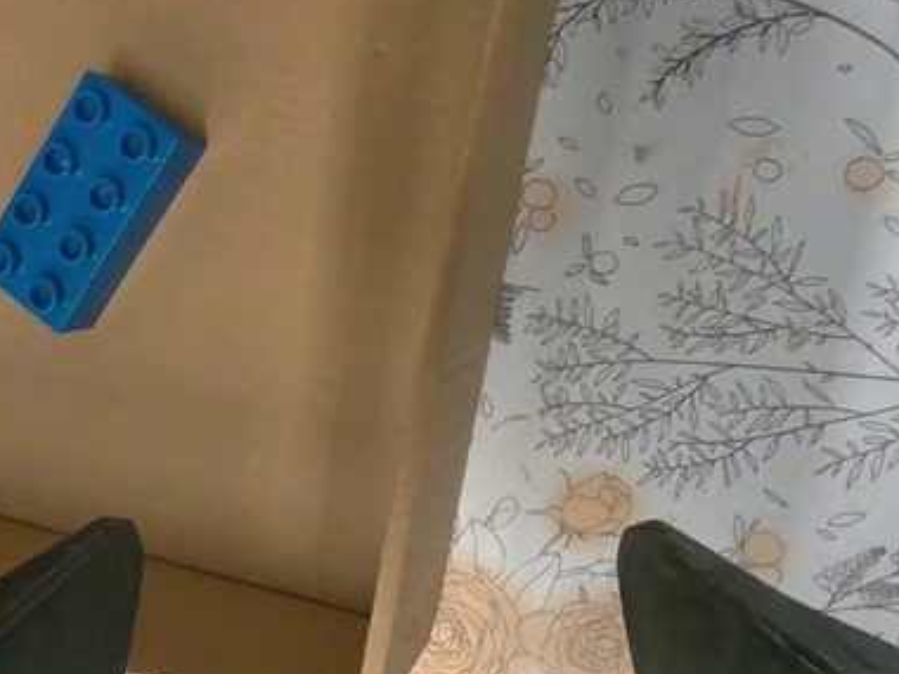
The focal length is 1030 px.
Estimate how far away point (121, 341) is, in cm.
29.9
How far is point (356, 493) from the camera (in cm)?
29.1
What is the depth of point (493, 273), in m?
0.253
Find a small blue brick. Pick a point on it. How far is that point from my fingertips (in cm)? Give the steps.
Where the fingertips would meet: pixel (378, 540), depth ≈ 14.9 cm
Small blue brick: pixel (105, 176), depth ≈ 27.3 cm
Forward = object depth - fingertip depth = 27.3 - 14.9 = 12.4 cm
Right of the fingertips ≈ -7.3 cm
Down from the fingertips ≈ -8.2 cm
Distance = √(forward² + right² + down²) = √(12.4² + (-7.3)² + (-8.2)²) = 16.6 cm
